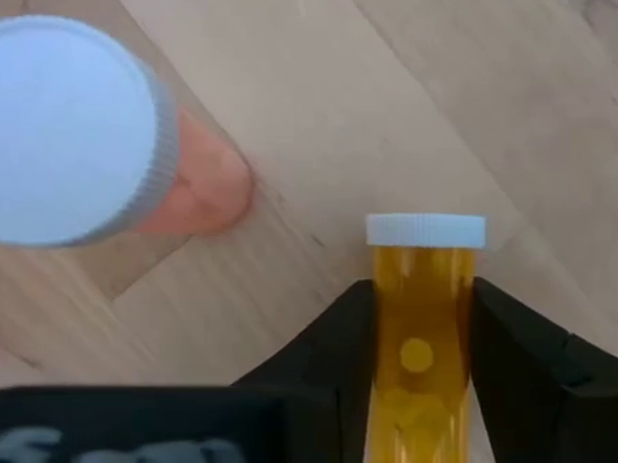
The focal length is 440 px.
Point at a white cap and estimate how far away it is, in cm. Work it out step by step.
Pixel: (59, 120)
Opposite edges: (57, 18), (57, 244)
Apparent size = 244 - 18 = 226 px
Physical size ≈ 2.5 cm
Distance from the camera = focal length * physical size / apparent size = 440 * 2.5 / 226 = 4.9 cm
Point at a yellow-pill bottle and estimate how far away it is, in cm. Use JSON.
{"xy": [424, 244], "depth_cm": 8.7}
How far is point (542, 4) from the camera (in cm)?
11.6
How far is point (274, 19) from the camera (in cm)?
11.0
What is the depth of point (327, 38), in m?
0.111
